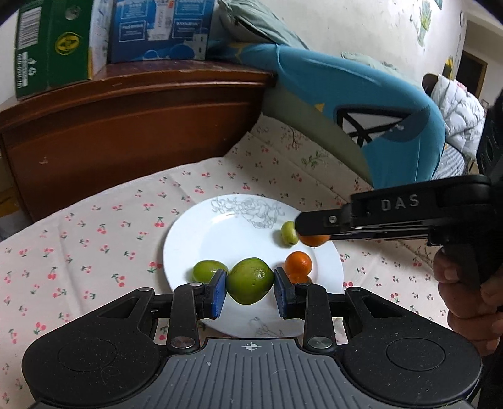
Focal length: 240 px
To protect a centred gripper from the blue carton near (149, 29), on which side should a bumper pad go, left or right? left
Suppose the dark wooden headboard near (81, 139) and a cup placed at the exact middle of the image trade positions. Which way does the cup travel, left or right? left
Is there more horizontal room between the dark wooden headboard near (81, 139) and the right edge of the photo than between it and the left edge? yes
